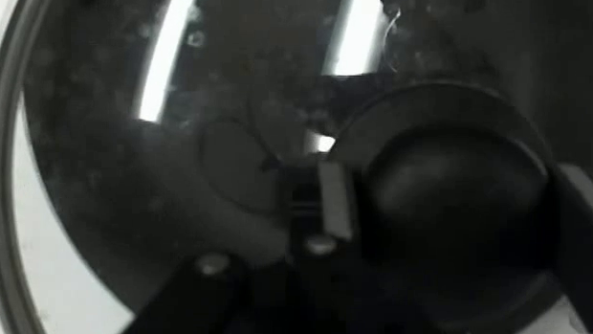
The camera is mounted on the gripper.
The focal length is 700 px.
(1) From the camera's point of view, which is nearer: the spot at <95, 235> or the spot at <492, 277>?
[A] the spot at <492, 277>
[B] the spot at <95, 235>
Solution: A
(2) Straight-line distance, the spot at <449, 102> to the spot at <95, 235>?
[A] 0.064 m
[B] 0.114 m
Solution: B
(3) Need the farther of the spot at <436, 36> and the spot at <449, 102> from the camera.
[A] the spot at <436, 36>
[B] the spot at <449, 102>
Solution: A
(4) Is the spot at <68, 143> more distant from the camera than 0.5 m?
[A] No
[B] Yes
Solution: A
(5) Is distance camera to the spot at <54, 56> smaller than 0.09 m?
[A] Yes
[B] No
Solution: B
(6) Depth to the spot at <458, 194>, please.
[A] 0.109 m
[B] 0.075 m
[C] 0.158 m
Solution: C
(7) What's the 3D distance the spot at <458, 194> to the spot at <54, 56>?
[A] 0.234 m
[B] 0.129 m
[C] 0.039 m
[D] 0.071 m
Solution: B
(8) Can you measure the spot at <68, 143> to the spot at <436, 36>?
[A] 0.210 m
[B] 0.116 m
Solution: B
